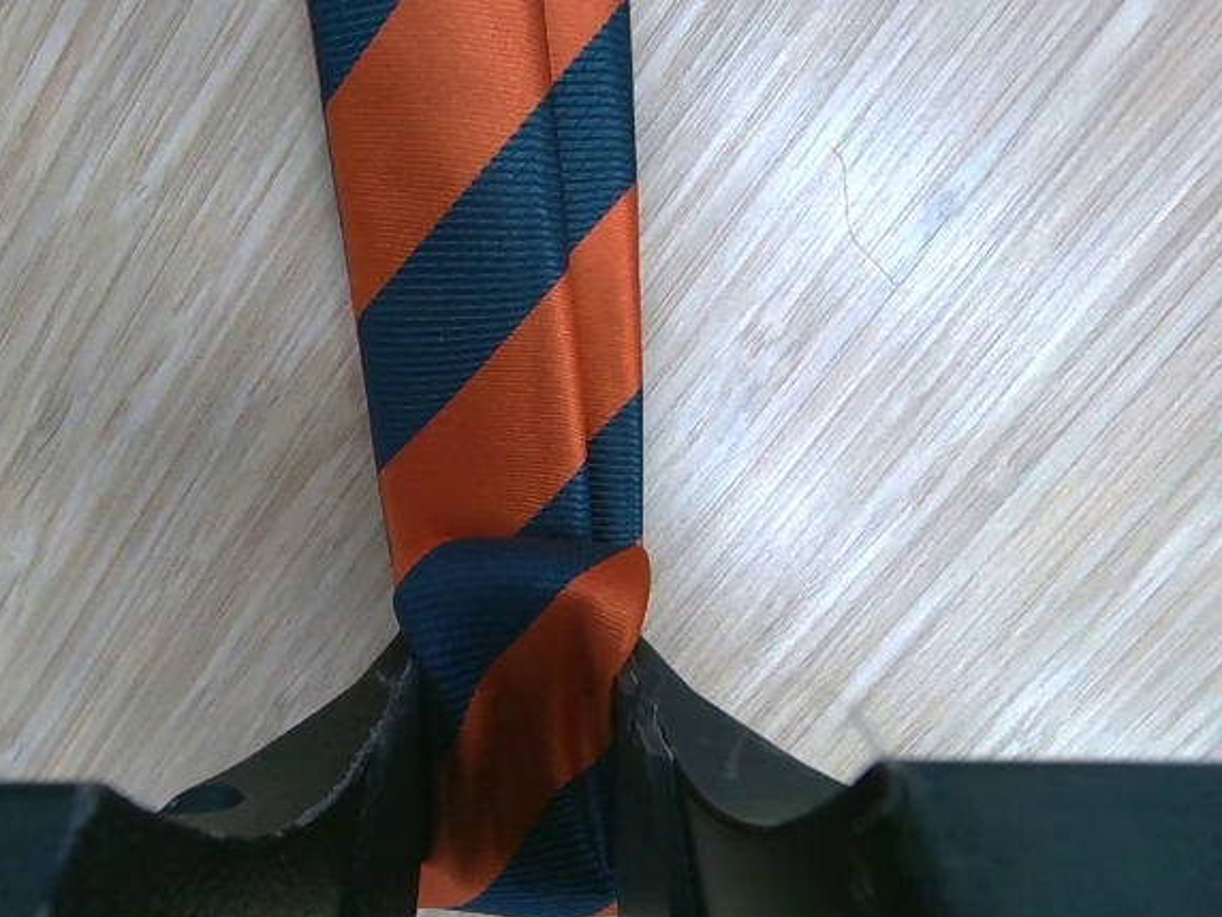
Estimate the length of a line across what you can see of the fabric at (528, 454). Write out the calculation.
Physical size ≈ 4.4 cm
Opposite edges: (376, 461), (640, 449)
Size in pixels = √((640 − 376)² + (461 − 449)²) = 264 px
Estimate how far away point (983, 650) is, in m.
0.155
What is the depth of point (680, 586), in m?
0.151
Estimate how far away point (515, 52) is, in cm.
11.9
